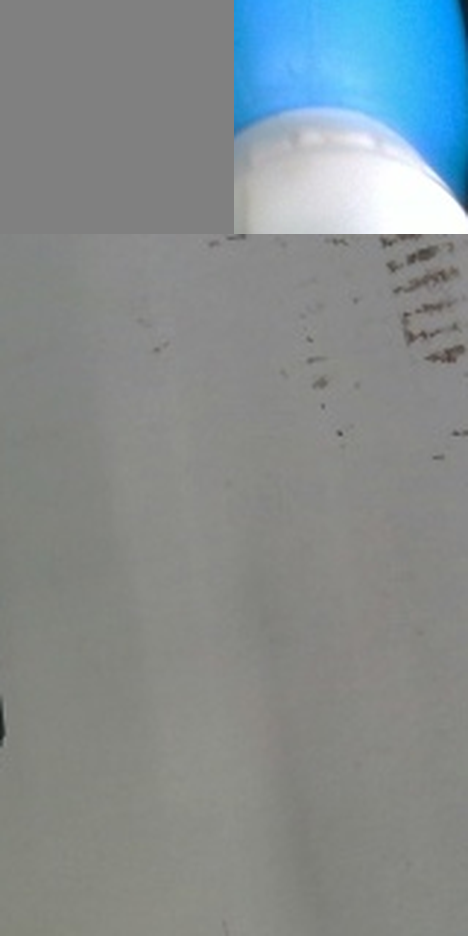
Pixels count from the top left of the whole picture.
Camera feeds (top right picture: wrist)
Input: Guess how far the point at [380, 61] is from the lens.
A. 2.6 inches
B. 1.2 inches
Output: A. 2.6 inches
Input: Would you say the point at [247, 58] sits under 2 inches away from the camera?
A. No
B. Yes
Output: A. No
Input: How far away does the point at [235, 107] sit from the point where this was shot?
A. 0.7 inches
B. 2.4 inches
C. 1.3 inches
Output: B. 2.4 inches
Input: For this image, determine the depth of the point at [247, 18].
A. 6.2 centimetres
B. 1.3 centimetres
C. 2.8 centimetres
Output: A. 6.2 centimetres
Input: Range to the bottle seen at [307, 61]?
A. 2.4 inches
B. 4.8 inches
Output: A. 2.4 inches
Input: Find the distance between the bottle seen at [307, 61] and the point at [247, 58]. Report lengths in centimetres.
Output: 0.7 centimetres.
